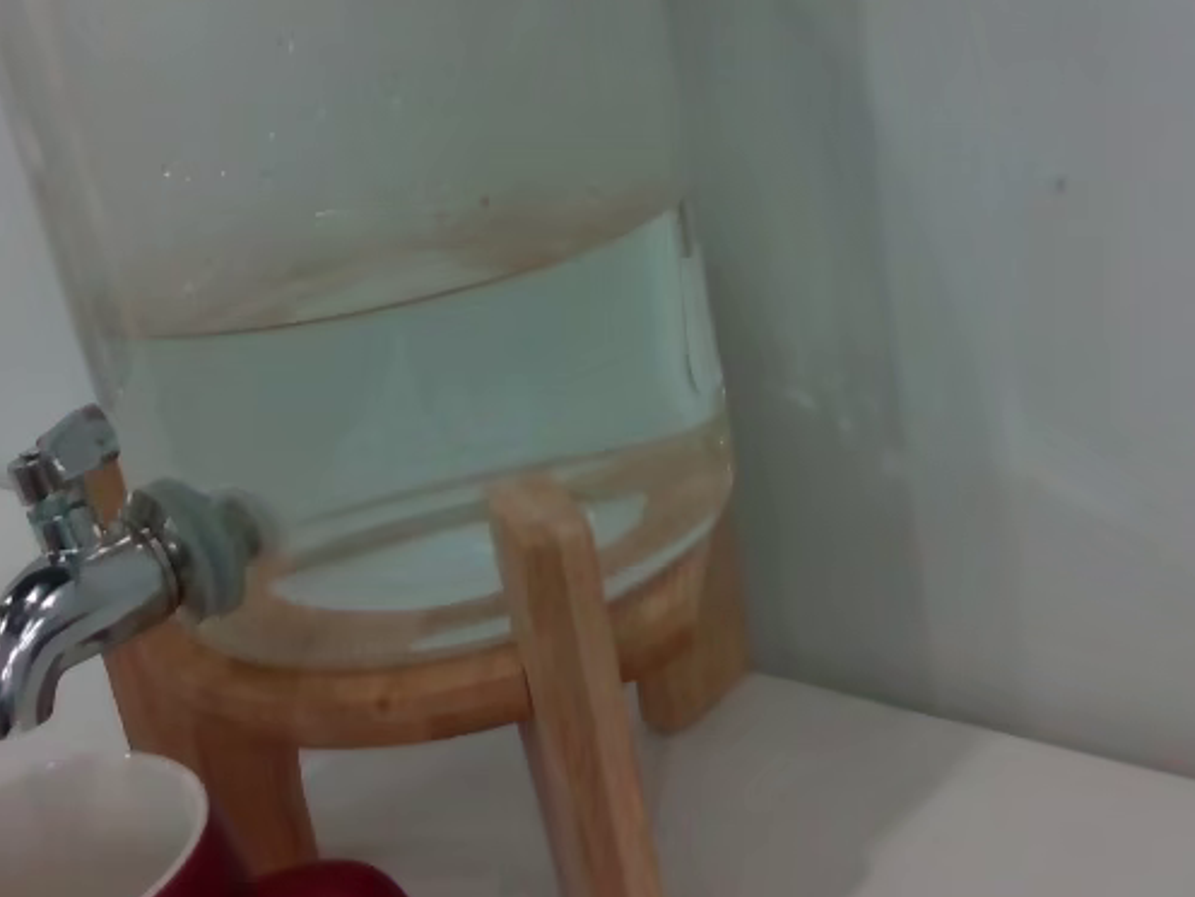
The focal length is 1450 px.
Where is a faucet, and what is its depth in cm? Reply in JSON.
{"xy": [177, 548], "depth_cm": 31.3}
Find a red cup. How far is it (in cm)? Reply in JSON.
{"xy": [97, 854], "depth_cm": 33.2}
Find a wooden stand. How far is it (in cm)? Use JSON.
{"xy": [237, 722], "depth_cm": 32.4}
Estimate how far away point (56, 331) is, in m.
0.725
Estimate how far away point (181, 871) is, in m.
0.288
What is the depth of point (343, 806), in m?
0.463
